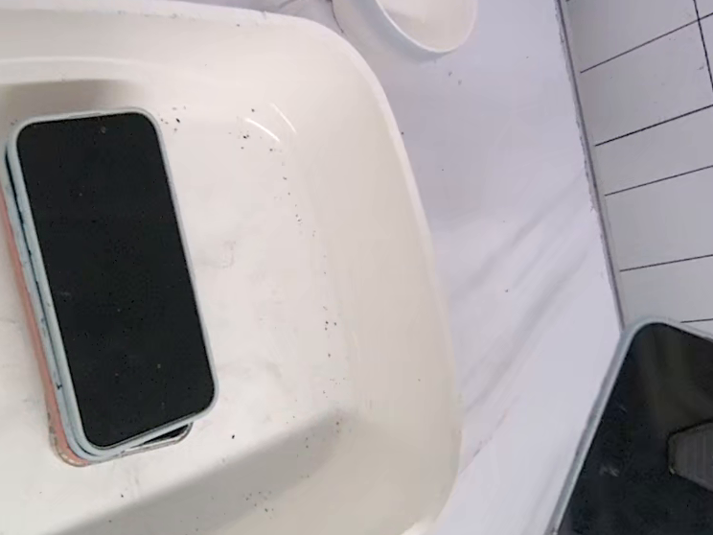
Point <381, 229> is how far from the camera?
Approximately 409 mm.
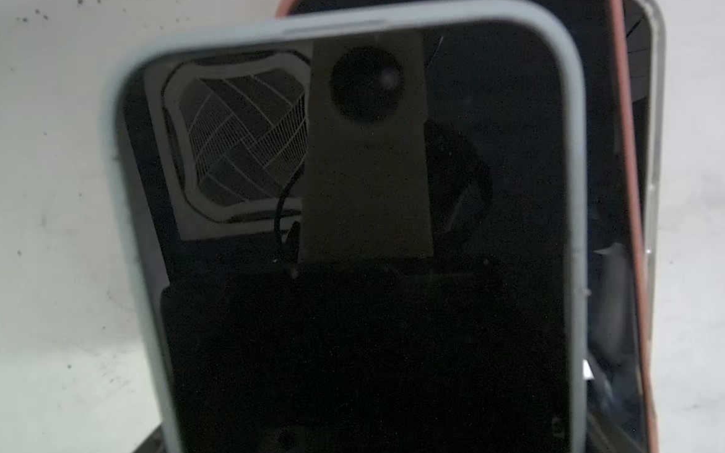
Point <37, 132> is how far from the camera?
Approximately 106 mm.
